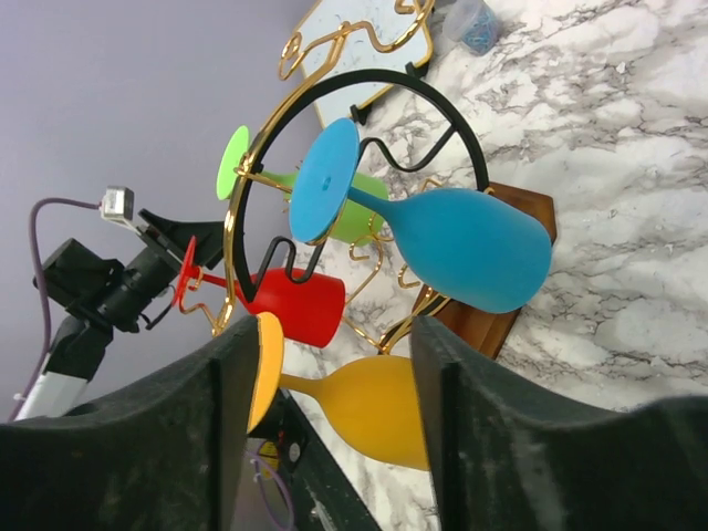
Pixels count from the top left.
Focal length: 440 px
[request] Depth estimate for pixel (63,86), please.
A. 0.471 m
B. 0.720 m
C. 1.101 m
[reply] B
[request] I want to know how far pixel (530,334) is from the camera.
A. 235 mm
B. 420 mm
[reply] B
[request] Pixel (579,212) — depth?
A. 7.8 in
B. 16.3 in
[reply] B
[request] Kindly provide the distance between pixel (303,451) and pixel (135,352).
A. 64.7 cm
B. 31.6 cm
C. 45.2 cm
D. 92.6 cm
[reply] C
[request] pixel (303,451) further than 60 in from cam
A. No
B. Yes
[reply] A
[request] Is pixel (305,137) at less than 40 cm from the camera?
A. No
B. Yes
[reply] A
